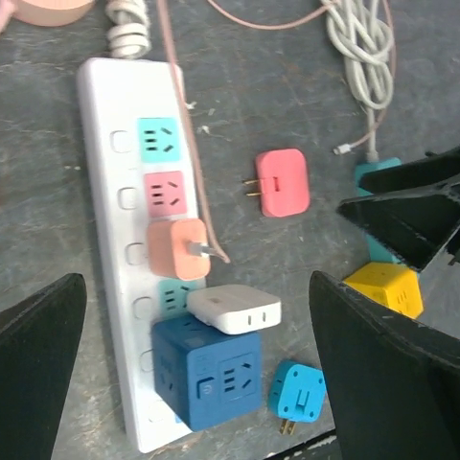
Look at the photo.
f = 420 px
Nudging the white power strip so it sits further from the image's vertical centre line means moving it which way, right or left?
=> left
If objects were handed over in order from the top of the image to the bottom, which of the white power strip or the white adapter would be handed over last?
=> the white adapter
If the column index for the white power strip were accidentally copied from the peach charger, would it be too small or too large, with columns numbered left to right?
=> too large
